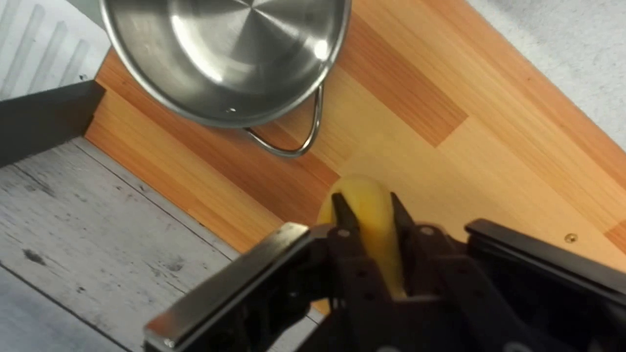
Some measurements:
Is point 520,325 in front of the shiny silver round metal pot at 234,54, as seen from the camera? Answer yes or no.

yes

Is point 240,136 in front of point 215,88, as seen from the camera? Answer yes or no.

no

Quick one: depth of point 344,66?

approx. 26.5 cm

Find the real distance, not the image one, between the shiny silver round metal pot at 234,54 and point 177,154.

approx. 11.2 cm

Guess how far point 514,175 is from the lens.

approx. 27.7 cm

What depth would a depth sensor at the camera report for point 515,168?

approx. 27.5 cm

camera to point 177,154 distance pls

approx. 31.6 cm

